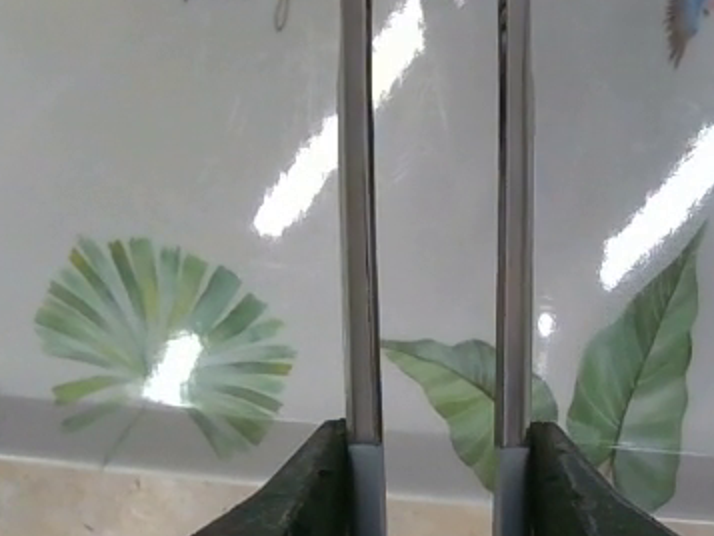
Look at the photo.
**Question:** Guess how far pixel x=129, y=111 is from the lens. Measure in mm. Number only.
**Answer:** 219

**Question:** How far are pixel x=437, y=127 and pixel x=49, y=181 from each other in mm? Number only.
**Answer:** 100

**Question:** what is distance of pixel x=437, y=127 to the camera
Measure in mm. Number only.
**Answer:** 204

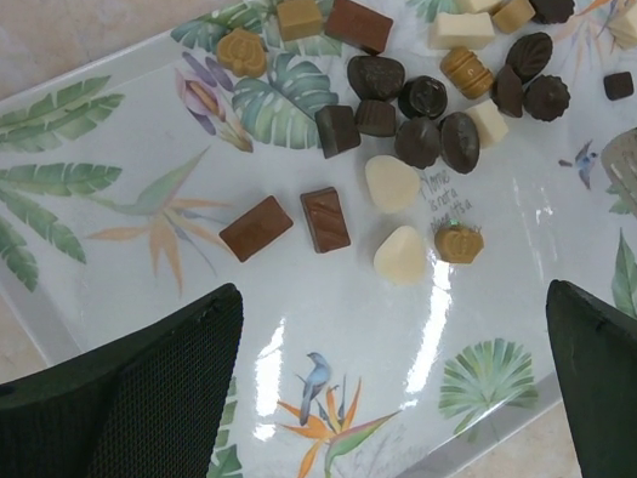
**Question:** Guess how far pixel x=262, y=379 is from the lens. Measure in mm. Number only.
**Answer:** 318

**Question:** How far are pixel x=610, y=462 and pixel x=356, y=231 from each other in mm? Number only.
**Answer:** 227

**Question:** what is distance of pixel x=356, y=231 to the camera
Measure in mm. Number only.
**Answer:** 318

